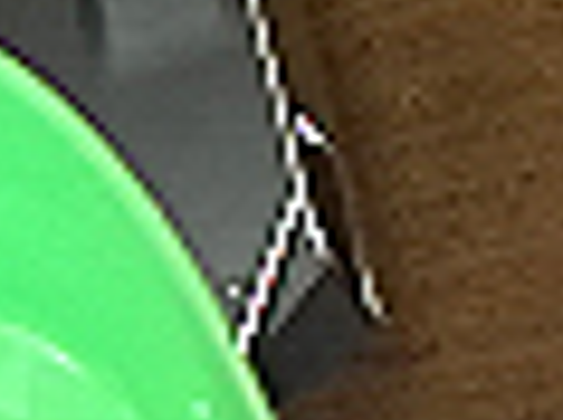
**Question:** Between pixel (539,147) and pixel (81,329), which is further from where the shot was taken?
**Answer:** pixel (539,147)

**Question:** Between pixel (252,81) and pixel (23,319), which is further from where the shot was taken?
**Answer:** pixel (252,81)

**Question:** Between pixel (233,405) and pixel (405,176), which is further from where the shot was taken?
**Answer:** pixel (405,176)

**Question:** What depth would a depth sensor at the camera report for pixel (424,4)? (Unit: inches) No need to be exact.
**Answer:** 31

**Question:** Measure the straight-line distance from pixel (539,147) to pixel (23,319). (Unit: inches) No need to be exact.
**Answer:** 25

